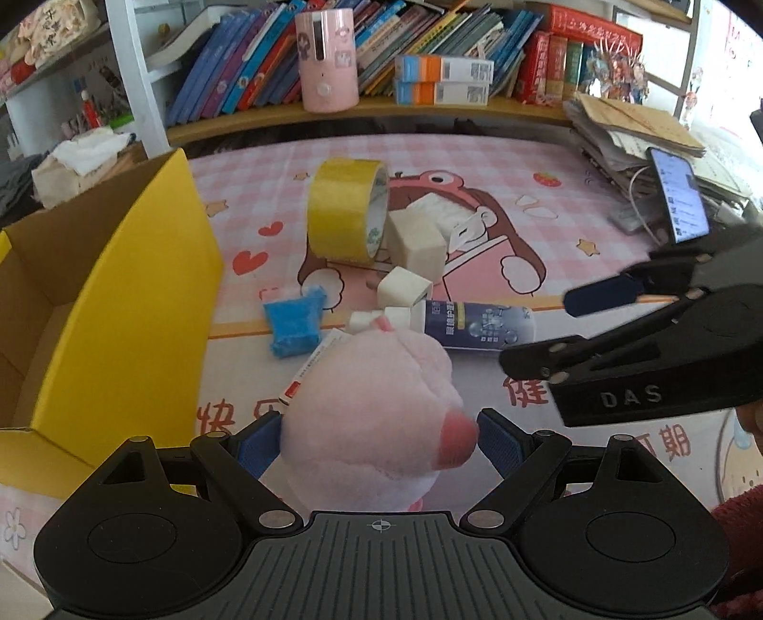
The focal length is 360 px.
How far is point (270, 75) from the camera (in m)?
0.453
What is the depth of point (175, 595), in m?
0.036
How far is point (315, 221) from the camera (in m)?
0.236
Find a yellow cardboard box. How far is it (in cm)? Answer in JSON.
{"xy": [109, 281], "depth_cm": 12.8}
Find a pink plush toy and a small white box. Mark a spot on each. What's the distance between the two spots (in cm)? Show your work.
Pink plush toy: pixel (375, 420), depth ~ 11.2 cm
Small white box: pixel (401, 289), depth ~ 23.7 cm
Offset across the image ~ 5.8 cm
Depth offset = 23.7 - 11.2 = 12.5 cm
Distance = sqrt(offset across the image**2 + depth offset**2) = sqrt(5.8**2 + 12.5**2) = 13.8 cm
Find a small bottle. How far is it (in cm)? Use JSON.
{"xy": [454, 324], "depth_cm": 20.9}
